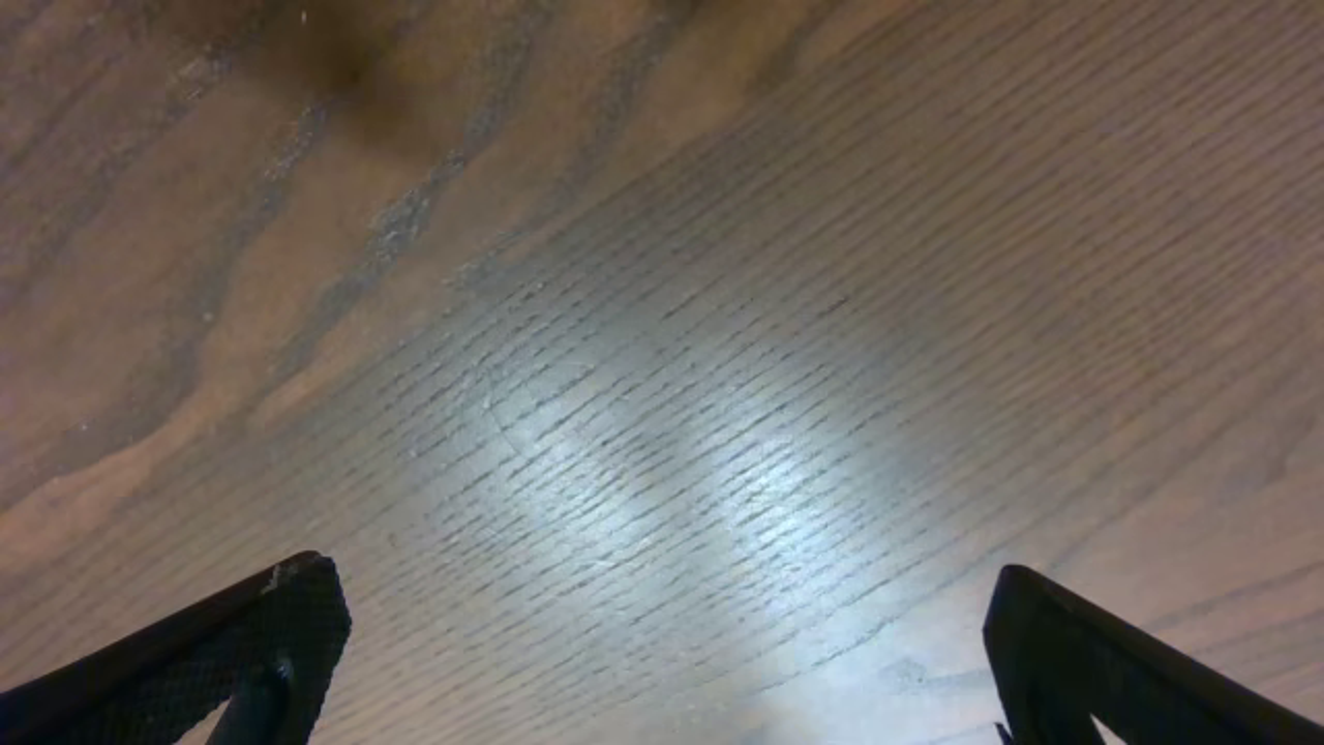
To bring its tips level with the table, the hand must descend 8.2 cm.
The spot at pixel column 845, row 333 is 0.0 cm above the table.
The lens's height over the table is 15.1 cm.
